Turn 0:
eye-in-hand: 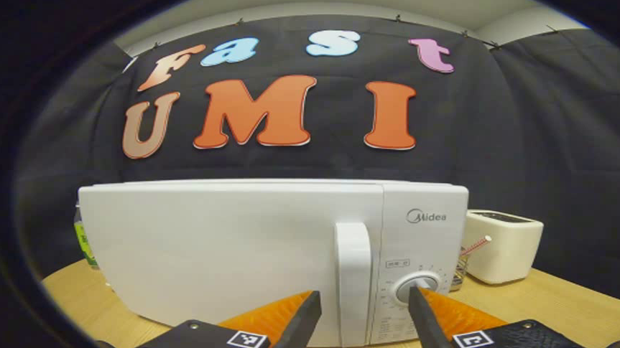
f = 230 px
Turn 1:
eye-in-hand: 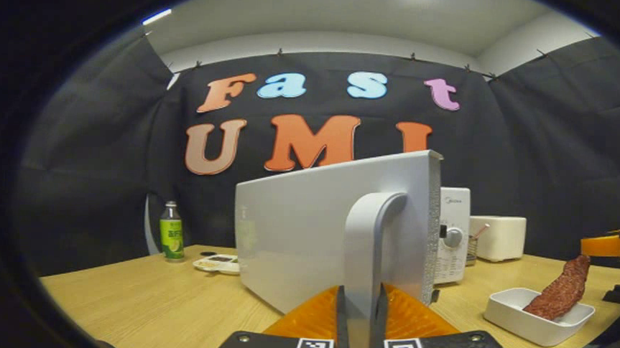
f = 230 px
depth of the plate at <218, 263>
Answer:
52.6 centimeters
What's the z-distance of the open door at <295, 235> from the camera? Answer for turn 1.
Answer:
21.2 centimeters
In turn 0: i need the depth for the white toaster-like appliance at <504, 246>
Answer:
25.4 centimeters
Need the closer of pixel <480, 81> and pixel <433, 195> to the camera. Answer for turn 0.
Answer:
pixel <433, 195>
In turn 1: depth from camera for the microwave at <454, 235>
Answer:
34.2 centimeters
